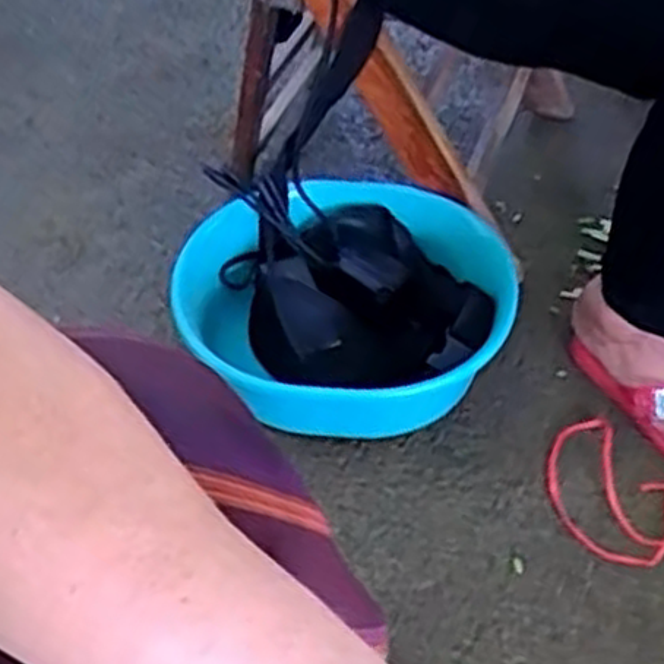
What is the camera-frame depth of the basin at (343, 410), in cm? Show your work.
Opposite edges: (168, 308), (518, 308)
Real span parallel to the image plane ≈ 34.1 cm
Span in pixels = 518 - 168 = 350 px
Focal length ≈ 990 px
Distance = focal length * real span / span in pixels = 990 * 34.1 / 350 = 96.5 cm
